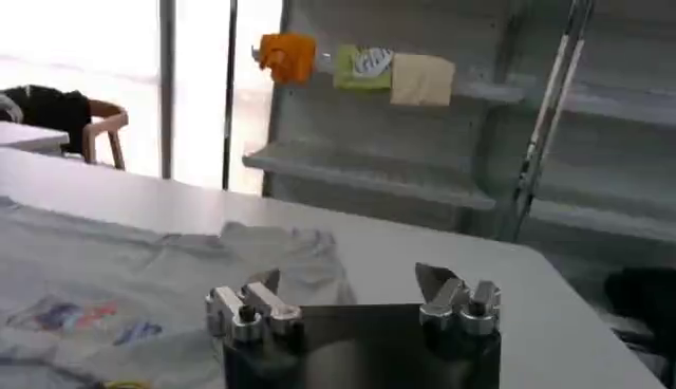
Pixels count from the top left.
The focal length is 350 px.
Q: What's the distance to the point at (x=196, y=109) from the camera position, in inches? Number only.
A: 74.7
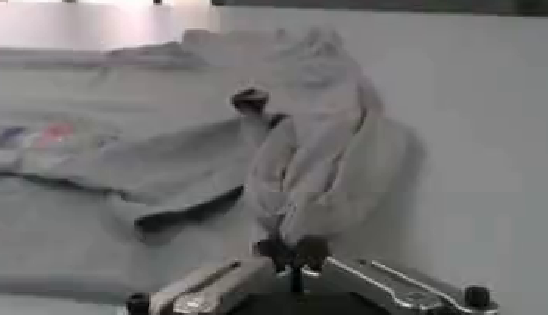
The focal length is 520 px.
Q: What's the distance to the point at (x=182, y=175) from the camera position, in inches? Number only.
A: 13.7
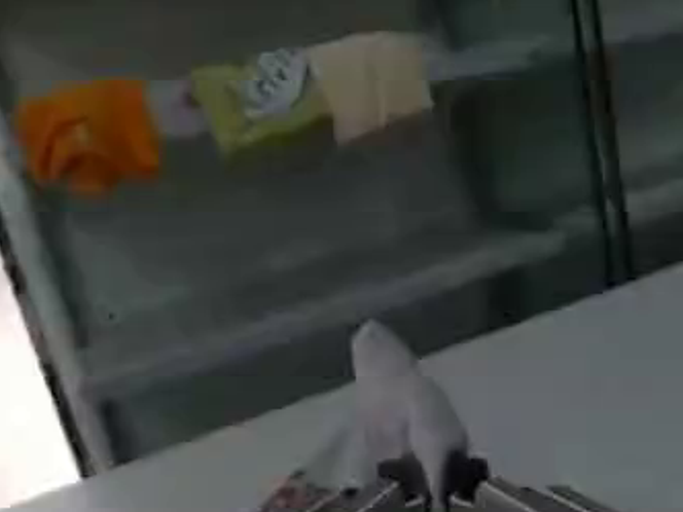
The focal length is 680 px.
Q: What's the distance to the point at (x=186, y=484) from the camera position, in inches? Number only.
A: 19.6
